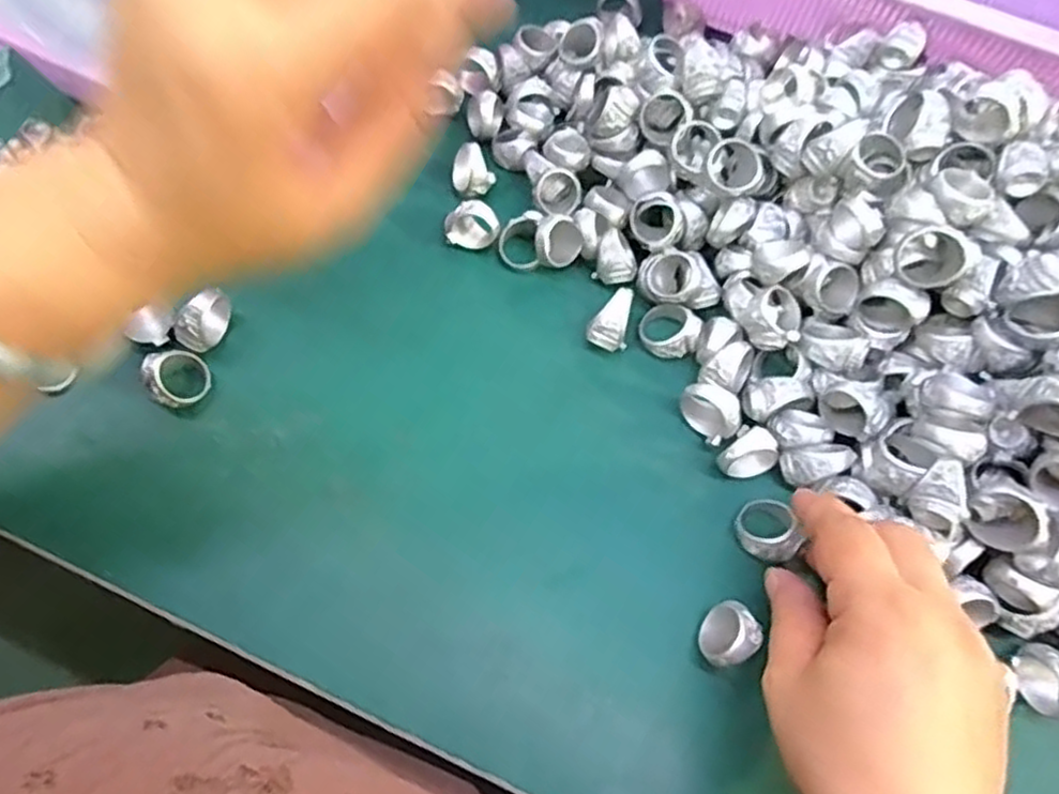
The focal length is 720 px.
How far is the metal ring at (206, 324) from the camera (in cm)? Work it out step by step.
Edge pixels: (202, 290), (202, 353)
Physical size ≈ 2.8 cm
Size in pixels = 353 - 290 = 63 px
Distance = focal length * physical size / size in pixels = 720 * 2.8 / 63 = 32.0 cm
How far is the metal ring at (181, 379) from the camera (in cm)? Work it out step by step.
Edge pixels: (141, 379), (213, 379)
Physical size ≈ 3.2 cm
Size in pixels = 213 - 141 = 72 px
Distance = focal length * physical size / size in pixels = 720 * 3.2 / 72 = 32.0 cm
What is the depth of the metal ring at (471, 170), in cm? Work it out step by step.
Edge pixels: (472, 141), (472, 198)
Physical size ≈ 2.9 cm
Size in pixels = 198 - 141 = 57 px
Distance = focal length * physical size / size in pixels = 720 * 2.9 / 57 = 36.6 cm
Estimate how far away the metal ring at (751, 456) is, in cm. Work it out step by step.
Edge pixels: (726, 476), (772, 434)
Physical size ≈ 2.7 cm
Size in pixels = sqrt((772 - 726)^2 + (476 - 434)^2) = 62 px
Distance = focal length * physical size / size in pixels = 720 * 2.7 / 62 = 31.4 cm
